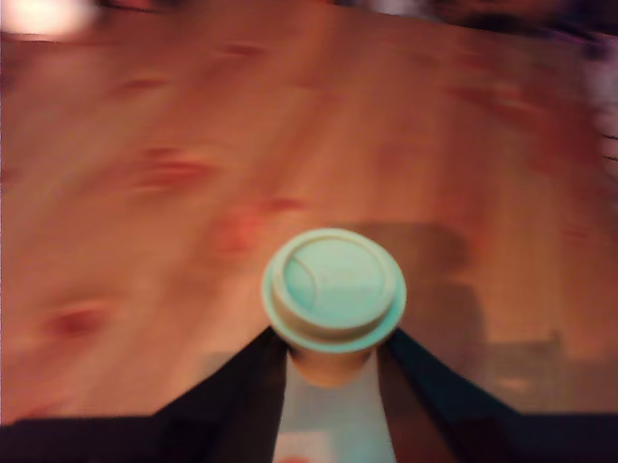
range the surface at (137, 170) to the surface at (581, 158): 34.5 cm
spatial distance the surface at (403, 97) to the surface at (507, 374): 26.6 cm
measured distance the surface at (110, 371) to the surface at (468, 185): 26.3 cm
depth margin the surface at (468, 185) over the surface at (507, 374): 9.9 cm
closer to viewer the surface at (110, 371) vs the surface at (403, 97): the surface at (110, 371)
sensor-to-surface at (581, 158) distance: 35.3 cm
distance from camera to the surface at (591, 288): 26.6 cm
